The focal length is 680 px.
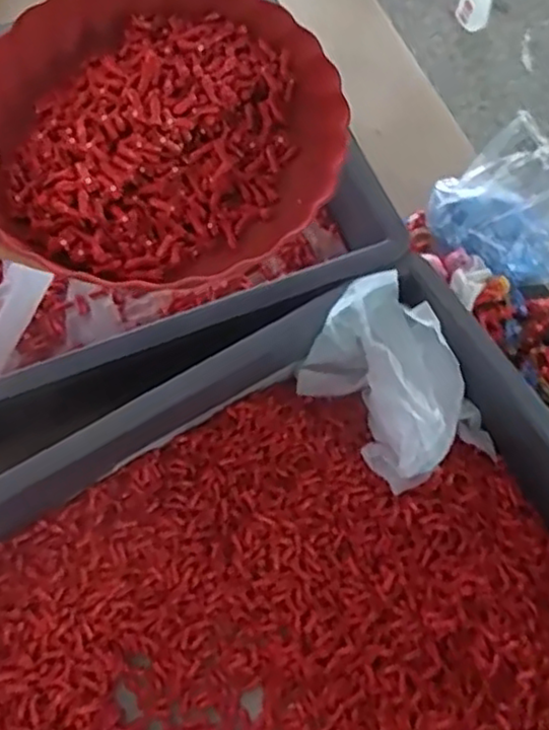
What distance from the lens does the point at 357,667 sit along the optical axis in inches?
24.16

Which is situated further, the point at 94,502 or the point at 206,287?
the point at 206,287

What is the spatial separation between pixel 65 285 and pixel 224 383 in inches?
8.75

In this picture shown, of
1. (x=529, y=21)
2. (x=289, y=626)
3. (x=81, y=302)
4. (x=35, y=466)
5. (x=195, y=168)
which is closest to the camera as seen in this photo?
(x=195, y=168)

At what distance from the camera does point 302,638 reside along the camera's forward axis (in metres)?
0.610

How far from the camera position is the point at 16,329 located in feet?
2.185

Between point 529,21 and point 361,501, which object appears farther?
point 529,21

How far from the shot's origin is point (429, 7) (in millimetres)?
927

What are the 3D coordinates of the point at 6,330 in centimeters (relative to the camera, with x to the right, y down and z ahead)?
(-26.3, -3.5, 66.8)

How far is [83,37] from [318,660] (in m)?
0.538

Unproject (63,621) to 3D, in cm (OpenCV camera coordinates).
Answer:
(-18.2, 21.9, 60.8)

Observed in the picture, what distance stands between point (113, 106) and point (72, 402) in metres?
0.301

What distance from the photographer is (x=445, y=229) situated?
759 mm

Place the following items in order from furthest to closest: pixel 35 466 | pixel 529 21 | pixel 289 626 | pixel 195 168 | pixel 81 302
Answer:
pixel 529 21
pixel 81 302
pixel 289 626
pixel 35 466
pixel 195 168

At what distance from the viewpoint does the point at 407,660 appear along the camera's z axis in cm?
60.9

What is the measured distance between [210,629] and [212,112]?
1.447ft

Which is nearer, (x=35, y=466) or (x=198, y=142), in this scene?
(x=198, y=142)

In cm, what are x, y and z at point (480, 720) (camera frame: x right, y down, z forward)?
(17.1, 29.4, 59.6)

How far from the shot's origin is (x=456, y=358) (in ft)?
2.058

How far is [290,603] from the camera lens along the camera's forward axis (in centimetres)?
62.6

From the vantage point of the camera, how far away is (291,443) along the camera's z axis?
0.664m

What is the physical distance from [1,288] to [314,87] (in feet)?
1.306

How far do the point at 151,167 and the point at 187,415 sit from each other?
0.244 metres
